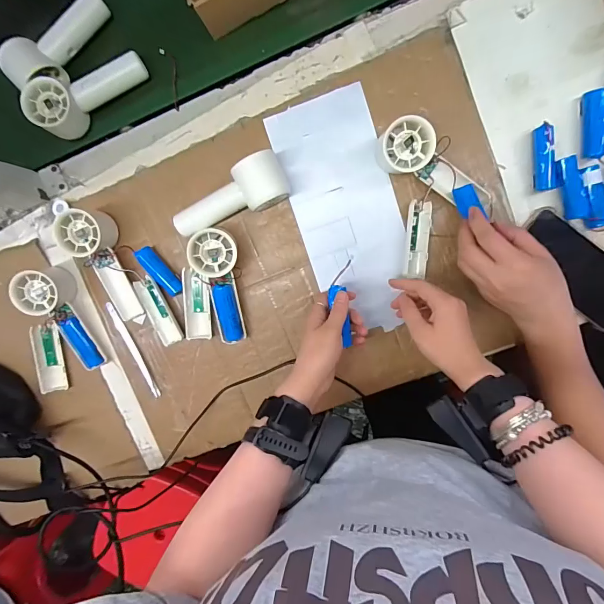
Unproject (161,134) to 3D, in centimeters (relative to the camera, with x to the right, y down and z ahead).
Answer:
(-18.5, -22.1, 49.0)

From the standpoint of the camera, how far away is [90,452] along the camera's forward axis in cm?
58.0

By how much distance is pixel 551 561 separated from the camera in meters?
0.195

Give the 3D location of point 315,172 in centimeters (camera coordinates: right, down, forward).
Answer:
(1.7, -16.4, 47.5)

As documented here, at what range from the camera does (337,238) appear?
481mm

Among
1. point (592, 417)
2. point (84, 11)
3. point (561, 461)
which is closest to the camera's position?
point (561, 461)

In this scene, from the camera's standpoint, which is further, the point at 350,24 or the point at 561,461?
the point at 350,24

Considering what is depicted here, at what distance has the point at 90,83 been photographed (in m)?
0.459

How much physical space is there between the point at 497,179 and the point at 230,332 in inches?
15.11

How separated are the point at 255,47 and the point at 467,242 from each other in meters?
0.358

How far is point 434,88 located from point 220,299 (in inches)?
14.48

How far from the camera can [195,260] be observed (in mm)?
448

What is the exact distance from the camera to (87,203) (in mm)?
496

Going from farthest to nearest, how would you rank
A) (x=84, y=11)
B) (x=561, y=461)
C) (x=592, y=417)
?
(x=84, y=11)
(x=592, y=417)
(x=561, y=461)

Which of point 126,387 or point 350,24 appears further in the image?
point 126,387

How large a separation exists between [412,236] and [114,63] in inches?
16.58

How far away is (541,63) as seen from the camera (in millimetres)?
438

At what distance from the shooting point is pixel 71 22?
17.75 inches

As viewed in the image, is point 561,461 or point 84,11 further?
point 84,11

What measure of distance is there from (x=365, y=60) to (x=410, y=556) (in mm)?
498

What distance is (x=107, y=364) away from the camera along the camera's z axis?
0.530m

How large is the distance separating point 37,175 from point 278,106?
33.6 cm

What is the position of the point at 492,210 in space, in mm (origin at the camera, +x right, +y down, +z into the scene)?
(235, -113, 462)
